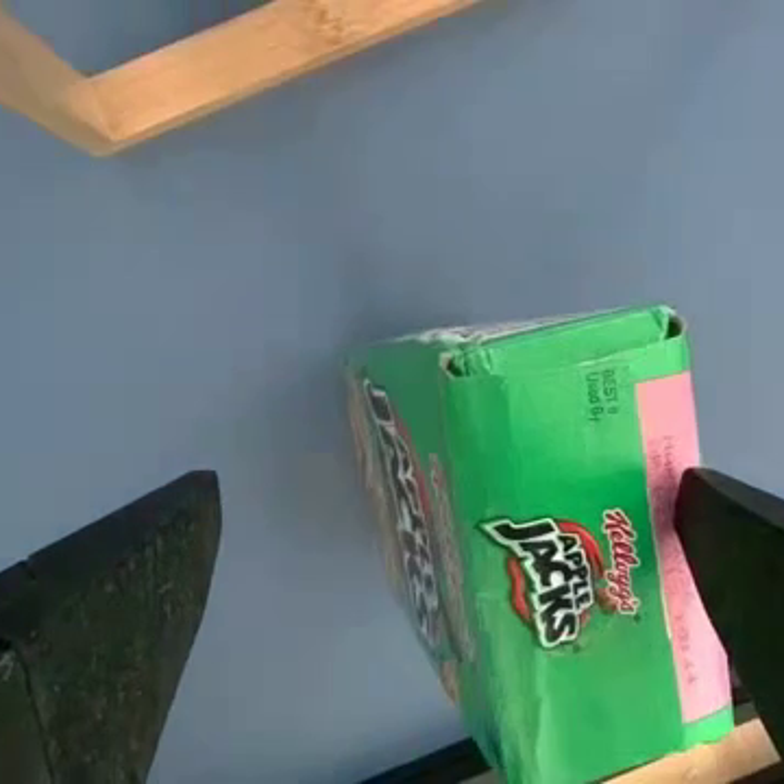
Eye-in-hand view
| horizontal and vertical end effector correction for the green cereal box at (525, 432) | right 0.3 inches; up 0.5 inches |
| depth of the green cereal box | 4.1 inches |
